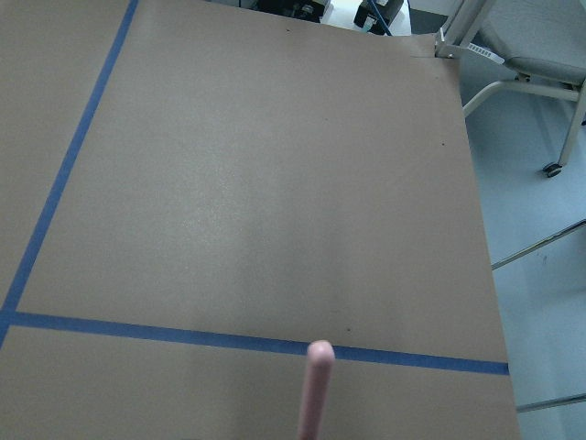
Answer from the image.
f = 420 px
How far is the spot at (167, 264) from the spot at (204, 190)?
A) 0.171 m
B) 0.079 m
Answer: B)
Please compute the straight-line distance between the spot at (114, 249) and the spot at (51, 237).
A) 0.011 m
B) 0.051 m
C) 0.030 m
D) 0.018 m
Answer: B)
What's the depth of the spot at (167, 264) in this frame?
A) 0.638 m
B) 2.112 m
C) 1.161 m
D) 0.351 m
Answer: D)
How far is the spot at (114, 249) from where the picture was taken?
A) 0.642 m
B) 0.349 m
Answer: B)
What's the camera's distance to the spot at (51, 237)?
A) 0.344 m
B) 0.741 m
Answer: A)
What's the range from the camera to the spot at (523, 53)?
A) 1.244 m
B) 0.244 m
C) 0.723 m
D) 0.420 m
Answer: A)
